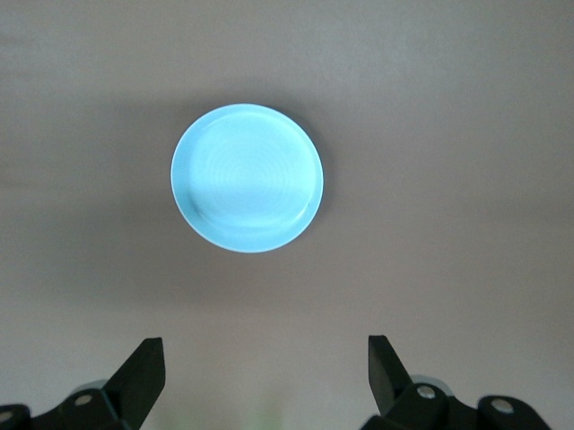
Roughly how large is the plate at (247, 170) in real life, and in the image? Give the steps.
Actual size ≈ 18.3 cm
Opposite edges: (171, 178), (322, 178)
Size in the image = 322 - 171 = 151 px
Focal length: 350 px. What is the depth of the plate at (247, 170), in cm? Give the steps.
Depth = focal length · actual size / size in the image = 350 · 18.3 / 151 = 42.4 cm
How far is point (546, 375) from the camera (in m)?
0.525
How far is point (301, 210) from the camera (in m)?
0.442
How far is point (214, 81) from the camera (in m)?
0.393
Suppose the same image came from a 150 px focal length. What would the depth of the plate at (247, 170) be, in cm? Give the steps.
Depth = focal length · actual size / size in the image = 150 · 18.3 / 151 = 18.2 cm
